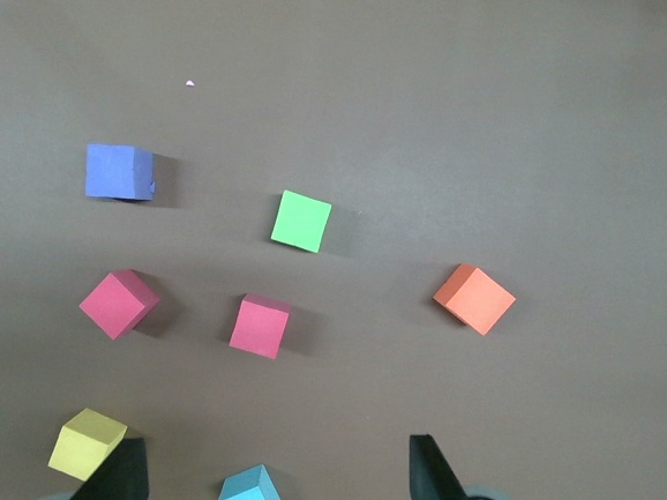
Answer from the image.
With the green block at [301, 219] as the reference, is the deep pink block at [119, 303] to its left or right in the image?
left
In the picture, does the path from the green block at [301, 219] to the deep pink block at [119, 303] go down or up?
down
